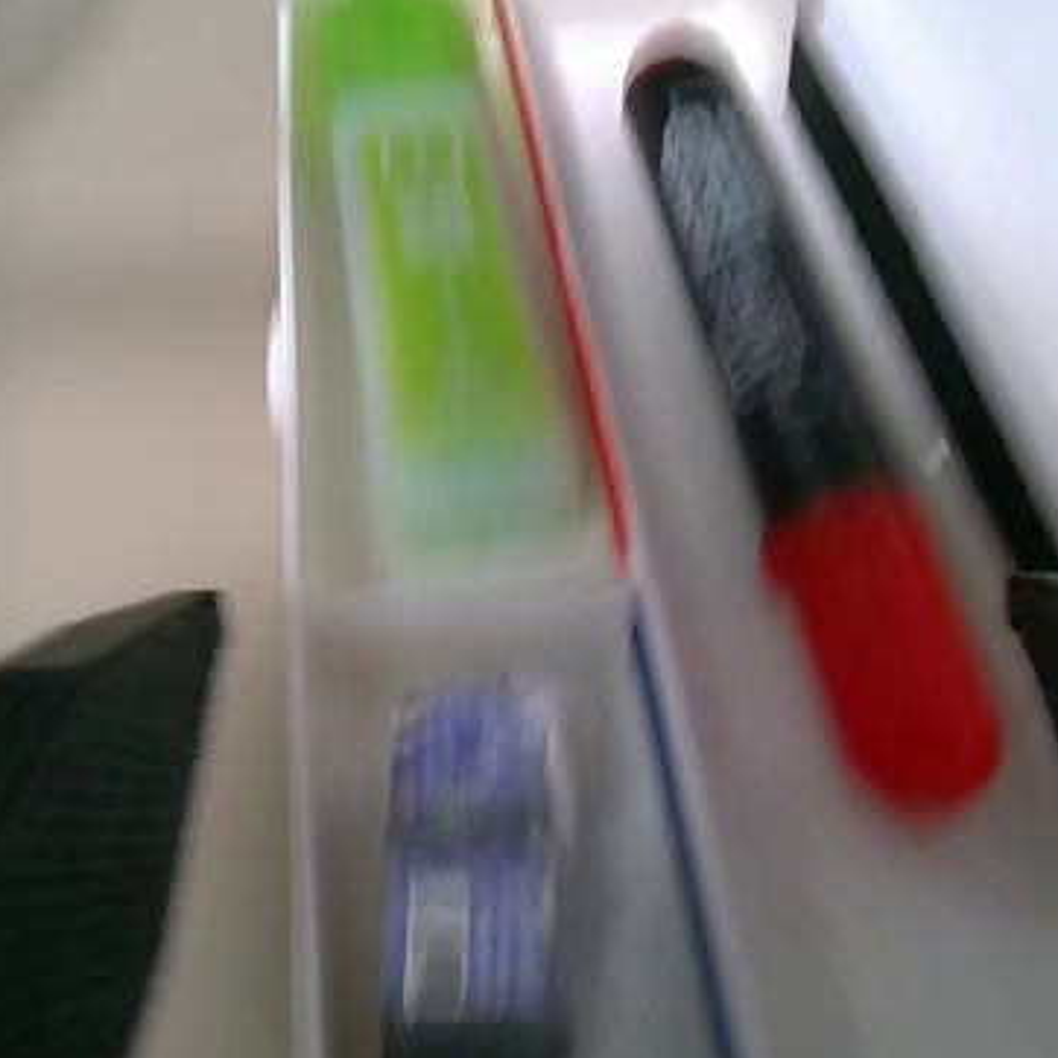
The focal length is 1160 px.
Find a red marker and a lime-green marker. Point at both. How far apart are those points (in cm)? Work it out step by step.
Red marker: at (851, 559), depth ~ 13.1 cm
Lime-green marker: at (469, 431), depth ~ 14.9 cm
Offset across the image ~ 4.7 cm
Depth offset = 14.9 - 13.1 = 1.8 cm
Total distance = sqrt(offset across the image**2 + depth offset**2) = sqrt(4.7**2 + 1.8**2) = 5.0 cm
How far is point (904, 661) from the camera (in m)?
0.124
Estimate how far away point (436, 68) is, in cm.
18.0
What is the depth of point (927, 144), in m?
0.165
